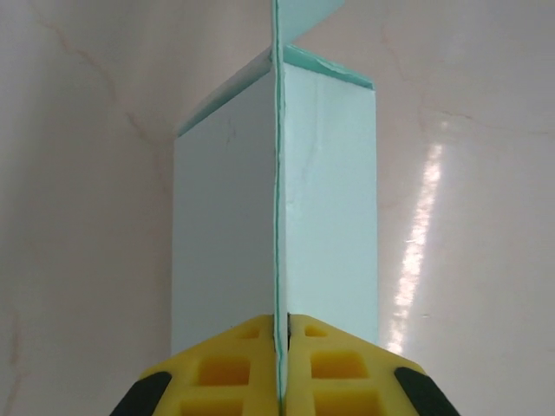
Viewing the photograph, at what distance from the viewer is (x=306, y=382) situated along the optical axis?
0.196 ft

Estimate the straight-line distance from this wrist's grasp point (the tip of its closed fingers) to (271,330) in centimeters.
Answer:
1.4

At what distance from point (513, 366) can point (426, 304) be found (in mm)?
74

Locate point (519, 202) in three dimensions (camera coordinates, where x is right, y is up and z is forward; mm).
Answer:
(163, 3, 228)

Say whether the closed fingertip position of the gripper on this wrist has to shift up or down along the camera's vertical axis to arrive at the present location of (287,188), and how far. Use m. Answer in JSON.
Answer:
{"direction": "up", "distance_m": 0.040}

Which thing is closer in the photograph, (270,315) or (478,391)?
(270,315)

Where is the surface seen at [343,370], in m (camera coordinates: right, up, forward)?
(0.014, -0.034, 0.072)

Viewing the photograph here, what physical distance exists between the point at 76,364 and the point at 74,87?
0.152 m

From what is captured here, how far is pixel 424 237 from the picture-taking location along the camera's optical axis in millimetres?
216

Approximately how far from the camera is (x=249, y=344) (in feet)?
0.243

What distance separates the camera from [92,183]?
0.188m

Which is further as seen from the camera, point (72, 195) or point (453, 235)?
point (453, 235)

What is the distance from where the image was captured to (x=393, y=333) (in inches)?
8.23

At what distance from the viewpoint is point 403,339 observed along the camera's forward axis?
21.0cm

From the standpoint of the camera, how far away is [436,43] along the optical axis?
0.226m

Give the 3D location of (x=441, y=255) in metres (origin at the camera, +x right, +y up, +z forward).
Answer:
(0.105, -0.031, 0.217)

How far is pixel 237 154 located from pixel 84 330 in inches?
5.71

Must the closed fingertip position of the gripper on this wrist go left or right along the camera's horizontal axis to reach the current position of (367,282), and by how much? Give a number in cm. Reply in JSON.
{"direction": "right", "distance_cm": 2.6}

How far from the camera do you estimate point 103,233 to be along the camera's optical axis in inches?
7.39

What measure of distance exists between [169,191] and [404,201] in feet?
0.471

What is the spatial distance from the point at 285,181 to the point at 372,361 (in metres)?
0.047

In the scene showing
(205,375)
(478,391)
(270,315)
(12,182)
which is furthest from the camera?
(478,391)

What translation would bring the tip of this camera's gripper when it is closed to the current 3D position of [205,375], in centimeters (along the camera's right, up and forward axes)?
(-1.6, 0.2, -2.7)

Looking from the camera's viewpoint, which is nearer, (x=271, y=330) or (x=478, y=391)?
(x=271, y=330)

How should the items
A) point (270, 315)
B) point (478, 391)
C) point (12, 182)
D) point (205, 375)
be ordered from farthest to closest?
1. point (478, 391)
2. point (12, 182)
3. point (270, 315)
4. point (205, 375)

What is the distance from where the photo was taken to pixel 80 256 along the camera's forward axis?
18.5 centimetres

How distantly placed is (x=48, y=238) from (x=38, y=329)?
0.048 metres
